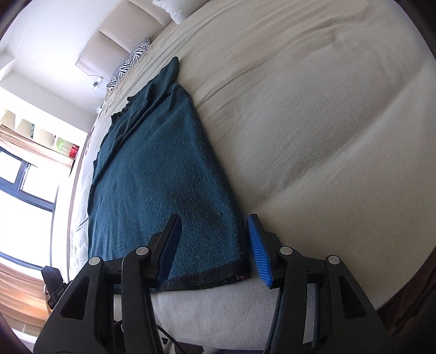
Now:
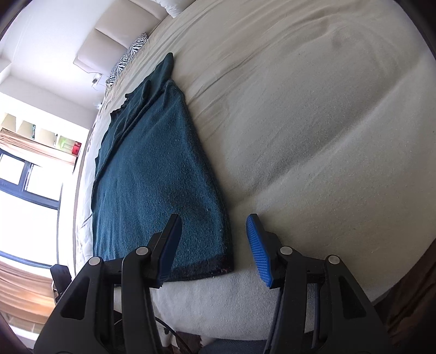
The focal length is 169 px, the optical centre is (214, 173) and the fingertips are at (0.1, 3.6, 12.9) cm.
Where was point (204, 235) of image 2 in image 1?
[215, 241]
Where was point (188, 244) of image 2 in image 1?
[197, 251]
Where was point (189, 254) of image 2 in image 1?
[199, 262]
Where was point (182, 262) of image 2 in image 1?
[190, 270]
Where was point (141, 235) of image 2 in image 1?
[142, 241]
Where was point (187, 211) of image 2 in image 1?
[195, 216]
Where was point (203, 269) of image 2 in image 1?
[216, 277]
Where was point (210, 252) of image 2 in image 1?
[223, 259]
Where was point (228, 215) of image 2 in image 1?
[243, 220]
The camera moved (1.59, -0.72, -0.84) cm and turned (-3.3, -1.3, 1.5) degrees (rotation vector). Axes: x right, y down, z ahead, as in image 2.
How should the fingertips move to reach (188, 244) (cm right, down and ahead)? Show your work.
In image 1: (197, 251)
Lens distortion: too large to triangulate
Estimated depth ≈ 15.7 cm
Right of the camera ≈ -2.7 cm
Down from the camera ≈ 7.2 cm
From the fingertips = (right, down, depth) - fingertips = (-2.7, 7.2, 15.7) - (0.1, 3.6, 12.9) = (-2.8, 3.6, 2.8) cm
Between the fingers? no
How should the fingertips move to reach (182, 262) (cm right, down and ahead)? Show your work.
In image 1: (190, 270)
Lens distortion: too large to triangulate
Estimated depth ≈ 15.3 cm
Right of the camera ≈ -3.3 cm
Down from the camera ≈ 9.1 cm
From the fingertips = (right, down, depth) - fingertips = (-3.3, 9.1, 15.3) - (0.1, 3.6, 12.9) = (-3.4, 5.5, 2.4) cm
Between the fingers? no
